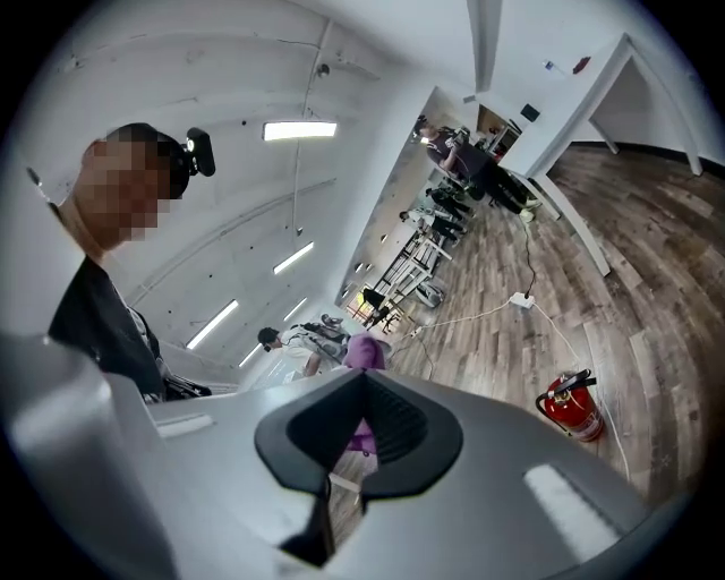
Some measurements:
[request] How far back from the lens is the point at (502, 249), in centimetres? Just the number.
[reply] 169.2
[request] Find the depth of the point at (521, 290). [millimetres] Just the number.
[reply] 1069
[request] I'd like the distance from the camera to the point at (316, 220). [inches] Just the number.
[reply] 172.0
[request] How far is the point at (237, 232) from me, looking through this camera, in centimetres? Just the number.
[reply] 263.0
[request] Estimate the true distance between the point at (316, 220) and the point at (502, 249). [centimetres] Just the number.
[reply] 421.7
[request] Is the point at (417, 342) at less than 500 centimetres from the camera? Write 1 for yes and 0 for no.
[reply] 1
